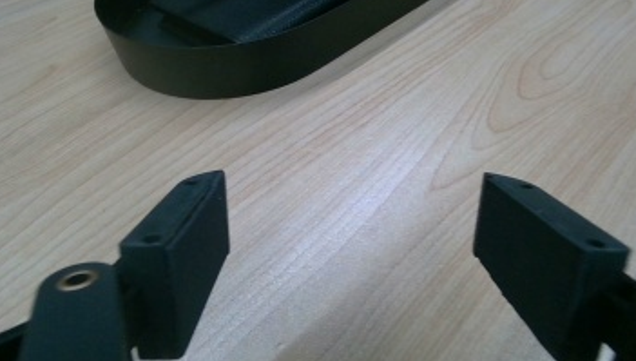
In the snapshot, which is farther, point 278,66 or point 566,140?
point 278,66

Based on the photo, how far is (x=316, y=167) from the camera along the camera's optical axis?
0.568 feet

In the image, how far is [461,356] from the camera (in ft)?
0.398

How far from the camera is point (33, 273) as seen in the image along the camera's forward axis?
0.147m

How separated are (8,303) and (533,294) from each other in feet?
0.550

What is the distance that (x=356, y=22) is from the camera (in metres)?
0.218

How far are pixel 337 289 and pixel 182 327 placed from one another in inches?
2.91

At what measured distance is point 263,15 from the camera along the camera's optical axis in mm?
216

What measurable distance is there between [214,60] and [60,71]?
11.2 centimetres

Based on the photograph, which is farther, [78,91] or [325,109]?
[78,91]

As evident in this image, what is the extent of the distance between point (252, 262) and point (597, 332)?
10.6 cm

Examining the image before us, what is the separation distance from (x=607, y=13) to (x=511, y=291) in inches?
9.29

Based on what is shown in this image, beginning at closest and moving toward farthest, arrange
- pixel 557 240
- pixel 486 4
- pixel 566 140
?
1. pixel 557 240
2. pixel 566 140
3. pixel 486 4

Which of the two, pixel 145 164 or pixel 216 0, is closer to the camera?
pixel 145 164

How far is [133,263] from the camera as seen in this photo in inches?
2.66

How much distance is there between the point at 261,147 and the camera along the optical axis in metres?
0.182

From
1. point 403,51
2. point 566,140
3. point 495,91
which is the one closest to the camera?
point 566,140

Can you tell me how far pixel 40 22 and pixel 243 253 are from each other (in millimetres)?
248

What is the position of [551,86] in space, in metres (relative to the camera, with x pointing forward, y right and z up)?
(0.197, 0.118, 0.048)

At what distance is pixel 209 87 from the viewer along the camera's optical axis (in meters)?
0.201

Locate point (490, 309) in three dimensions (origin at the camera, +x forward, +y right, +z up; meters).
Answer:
(0.130, 0.057, -0.042)

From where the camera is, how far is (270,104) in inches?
7.95

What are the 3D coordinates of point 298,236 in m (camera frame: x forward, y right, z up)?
(0.152, -0.008, -0.022)
